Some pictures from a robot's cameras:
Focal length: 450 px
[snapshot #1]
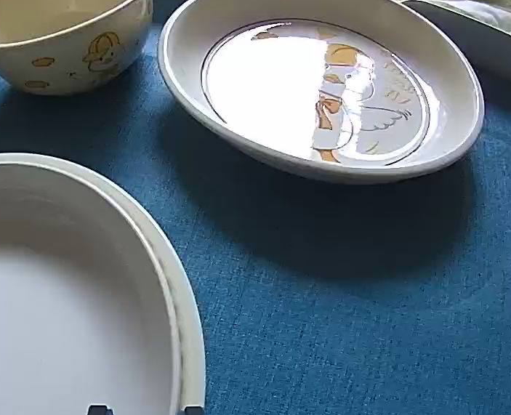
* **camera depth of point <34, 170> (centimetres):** 15.9
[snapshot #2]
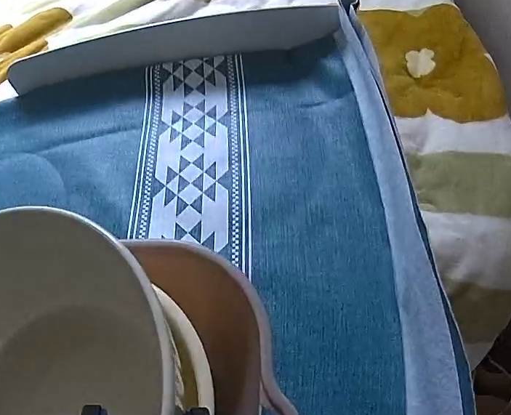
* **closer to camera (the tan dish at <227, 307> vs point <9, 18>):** tan dish at <227, 307>
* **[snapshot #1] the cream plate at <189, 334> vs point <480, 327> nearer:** cream plate at <189, 334>
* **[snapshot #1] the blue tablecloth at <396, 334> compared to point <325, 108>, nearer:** blue tablecloth at <396, 334>
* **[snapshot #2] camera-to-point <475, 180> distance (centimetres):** 44.4
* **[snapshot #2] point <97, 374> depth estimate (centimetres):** 13.5
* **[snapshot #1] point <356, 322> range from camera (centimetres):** 17.2
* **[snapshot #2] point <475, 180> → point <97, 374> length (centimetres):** 43.4
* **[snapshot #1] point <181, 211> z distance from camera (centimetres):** 19.7
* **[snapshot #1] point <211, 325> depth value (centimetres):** 16.8
